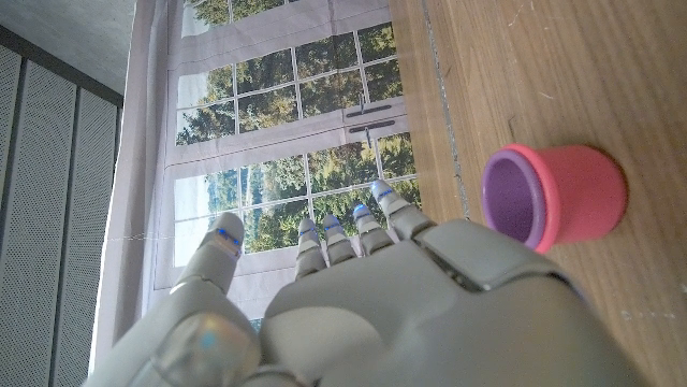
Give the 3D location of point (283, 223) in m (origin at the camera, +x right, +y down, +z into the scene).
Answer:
(-0.144, 0.058, 0.640)

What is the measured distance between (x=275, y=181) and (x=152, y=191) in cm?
37.1

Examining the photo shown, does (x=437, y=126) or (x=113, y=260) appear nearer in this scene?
(x=437, y=126)

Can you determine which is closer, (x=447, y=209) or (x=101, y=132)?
(x=447, y=209)

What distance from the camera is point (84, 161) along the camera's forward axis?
119.8 centimetres

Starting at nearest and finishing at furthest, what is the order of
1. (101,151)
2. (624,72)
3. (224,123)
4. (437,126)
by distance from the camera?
(624,72), (437,126), (224,123), (101,151)

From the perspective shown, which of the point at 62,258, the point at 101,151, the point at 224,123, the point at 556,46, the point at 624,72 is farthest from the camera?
the point at 101,151

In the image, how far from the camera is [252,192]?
0.667 meters

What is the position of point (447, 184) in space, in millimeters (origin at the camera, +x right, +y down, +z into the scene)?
(184, -23, 406)

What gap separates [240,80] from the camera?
2.468 feet

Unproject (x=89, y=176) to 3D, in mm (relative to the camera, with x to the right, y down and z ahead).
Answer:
(-1246, -103, 1206)

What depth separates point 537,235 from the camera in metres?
0.136

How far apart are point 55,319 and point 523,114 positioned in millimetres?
1633

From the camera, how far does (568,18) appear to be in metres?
0.153

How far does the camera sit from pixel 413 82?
531mm

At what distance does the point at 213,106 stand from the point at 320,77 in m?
0.344

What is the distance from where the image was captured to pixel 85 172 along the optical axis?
46.98 inches

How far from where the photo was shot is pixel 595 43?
138 mm

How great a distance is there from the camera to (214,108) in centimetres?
74.4

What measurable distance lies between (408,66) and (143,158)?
78.6 cm

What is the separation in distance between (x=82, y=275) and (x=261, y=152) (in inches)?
44.68

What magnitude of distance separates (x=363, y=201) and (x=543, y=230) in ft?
1.627

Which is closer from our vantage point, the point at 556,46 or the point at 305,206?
the point at 556,46
